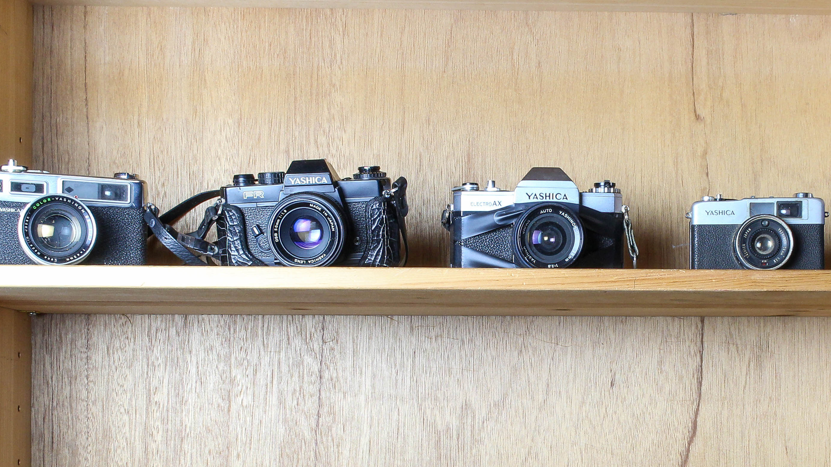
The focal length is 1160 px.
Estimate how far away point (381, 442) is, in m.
1.096
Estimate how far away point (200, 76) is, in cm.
110.3
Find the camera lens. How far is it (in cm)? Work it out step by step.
Pixel: (57, 230)
Endpoints: (19, 229), (96, 233)
Size in pixels = √((96 - 19)² + (233 - 229)²) = 77 px
Physical size ≈ 6.3 cm
Distance = focal length × physical size / size in pixels = 1160 × 6.3 / 77 = 94.9 cm
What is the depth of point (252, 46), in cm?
110.6
